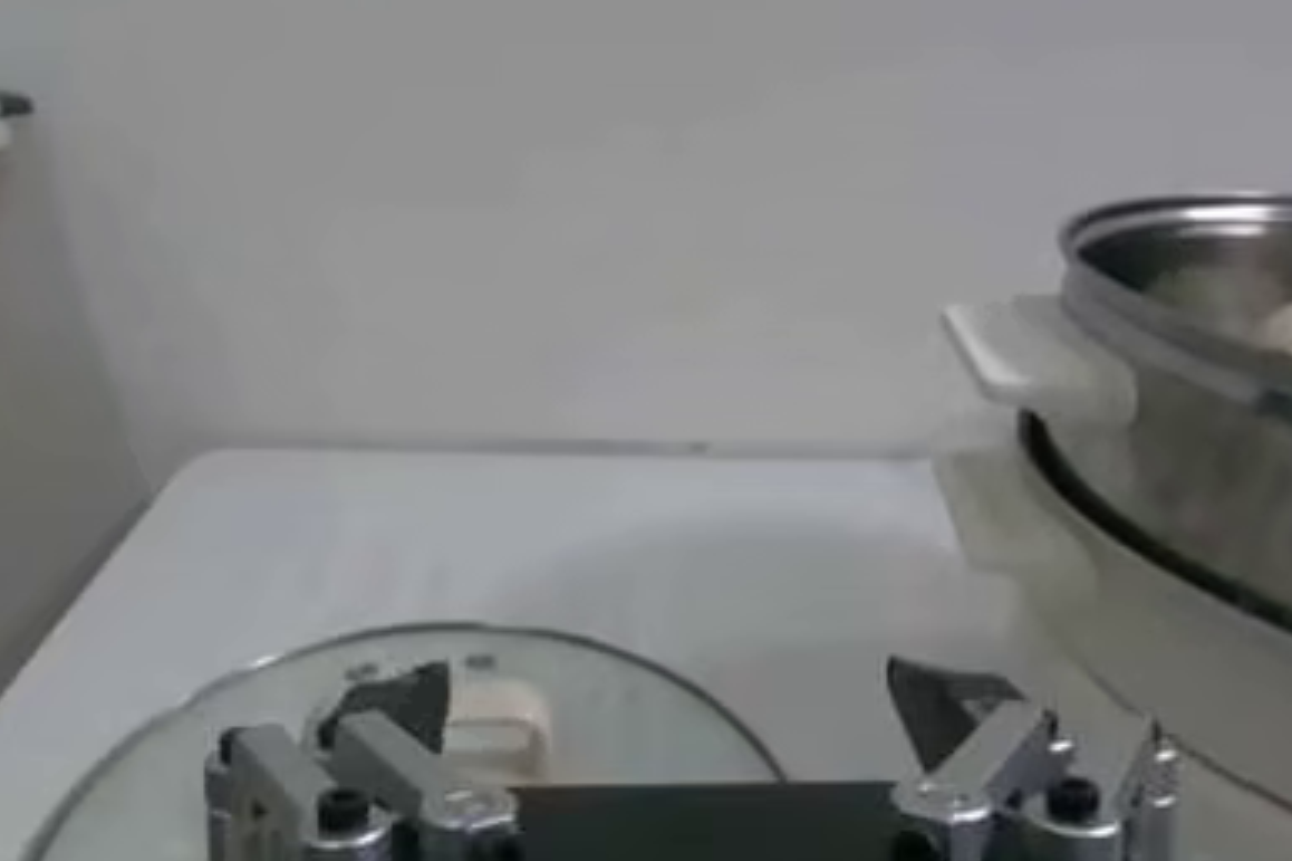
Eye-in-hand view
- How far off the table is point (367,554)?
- 0.0 cm.
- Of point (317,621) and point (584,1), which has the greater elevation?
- Point (584,1).
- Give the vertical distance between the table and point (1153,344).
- 21.0 cm.
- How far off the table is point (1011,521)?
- 13.8 cm.
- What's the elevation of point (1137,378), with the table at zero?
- 19.9 cm.
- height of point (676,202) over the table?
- 16.5 cm.
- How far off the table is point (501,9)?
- 27.6 cm.
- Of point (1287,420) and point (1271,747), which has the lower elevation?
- Point (1271,747).
